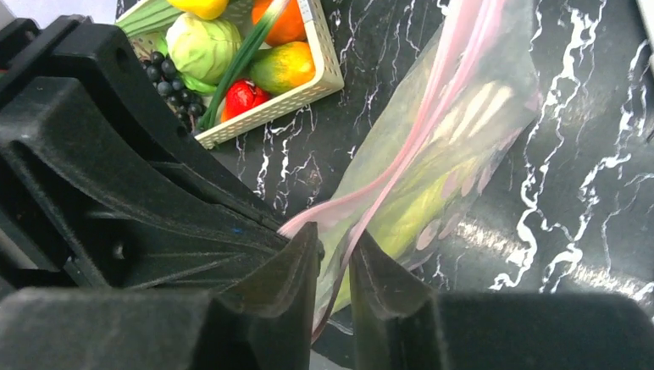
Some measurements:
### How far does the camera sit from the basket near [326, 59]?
~41.5 cm

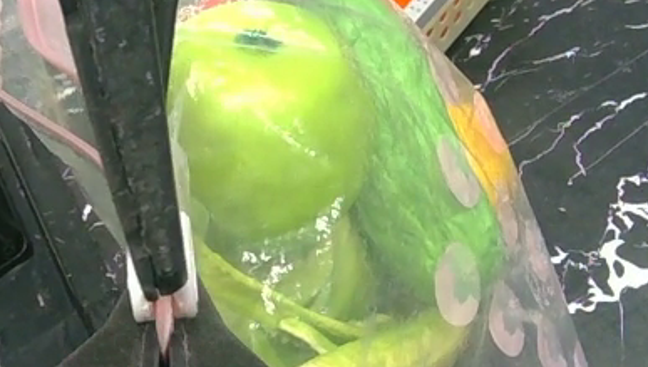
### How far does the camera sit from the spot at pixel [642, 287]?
~40.5 cm

